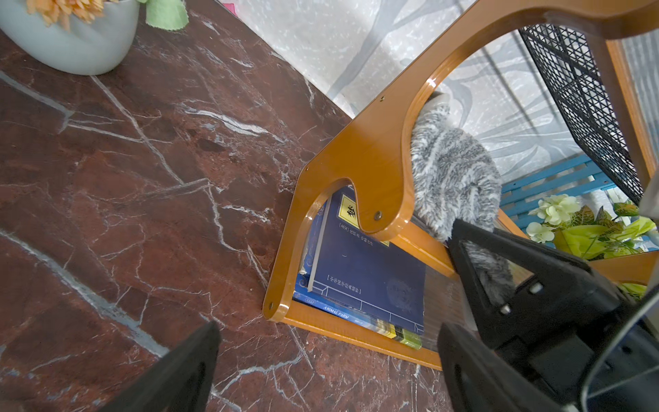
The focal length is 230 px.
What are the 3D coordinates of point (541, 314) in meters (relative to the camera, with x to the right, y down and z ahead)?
(0.121, 0.058, 0.130)

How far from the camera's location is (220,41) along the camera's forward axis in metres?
0.330

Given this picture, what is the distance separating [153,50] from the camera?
0.861 ft

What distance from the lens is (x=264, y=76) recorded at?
14.17 inches

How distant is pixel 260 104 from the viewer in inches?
13.13

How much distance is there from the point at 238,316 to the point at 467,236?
20.9cm

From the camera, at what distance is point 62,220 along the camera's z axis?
170mm

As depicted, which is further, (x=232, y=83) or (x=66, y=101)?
(x=232, y=83)

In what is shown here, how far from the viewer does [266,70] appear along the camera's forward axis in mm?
369

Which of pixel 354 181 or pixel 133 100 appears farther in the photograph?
pixel 133 100

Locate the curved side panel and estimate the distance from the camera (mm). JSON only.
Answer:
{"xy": [374, 160], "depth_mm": 178}

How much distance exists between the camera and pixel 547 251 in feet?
0.530

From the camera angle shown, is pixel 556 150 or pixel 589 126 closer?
pixel 589 126

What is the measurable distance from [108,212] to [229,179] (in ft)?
0.346

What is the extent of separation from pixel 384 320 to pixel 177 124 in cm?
31.2

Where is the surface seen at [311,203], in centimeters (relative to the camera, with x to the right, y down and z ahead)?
(-1.7, -0.1, 23.3)

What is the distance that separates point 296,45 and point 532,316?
18.60 inches

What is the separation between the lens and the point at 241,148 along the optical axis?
0.946ft
